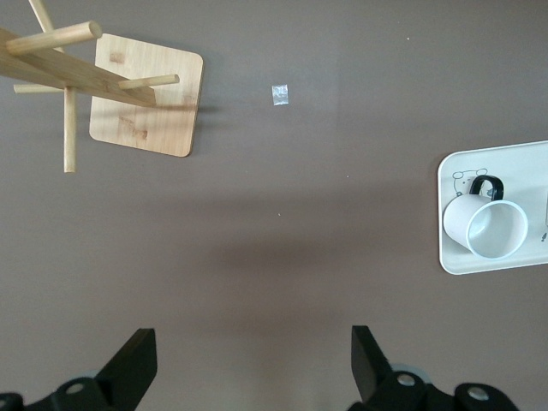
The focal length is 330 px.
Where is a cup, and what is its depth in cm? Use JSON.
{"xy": [488, 226], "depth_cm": 57.8}
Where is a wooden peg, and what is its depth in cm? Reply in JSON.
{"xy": [82, 32], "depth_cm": 20.1}
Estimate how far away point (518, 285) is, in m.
0.607
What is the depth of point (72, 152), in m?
0.302
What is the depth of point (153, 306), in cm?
59.6
